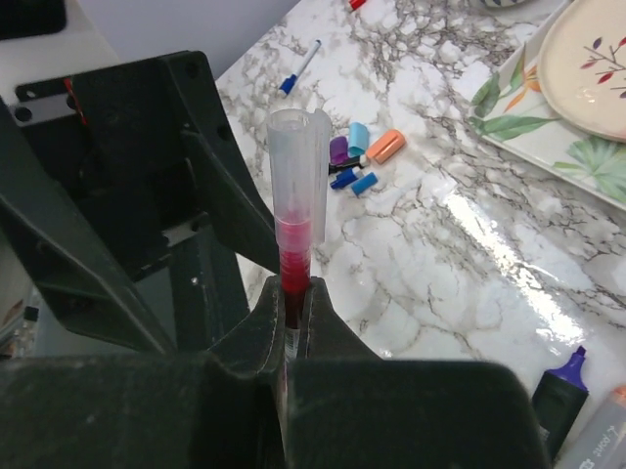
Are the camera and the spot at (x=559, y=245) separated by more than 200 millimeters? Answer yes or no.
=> yes
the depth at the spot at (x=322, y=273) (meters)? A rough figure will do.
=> 0.43 meters
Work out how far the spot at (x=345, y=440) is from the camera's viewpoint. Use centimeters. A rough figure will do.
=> 3 centimeters
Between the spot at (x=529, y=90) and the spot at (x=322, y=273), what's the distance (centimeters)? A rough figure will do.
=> 28 centimeters
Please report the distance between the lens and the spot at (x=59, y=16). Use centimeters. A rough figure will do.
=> 16 centimeters
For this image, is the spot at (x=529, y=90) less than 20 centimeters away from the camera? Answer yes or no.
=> no
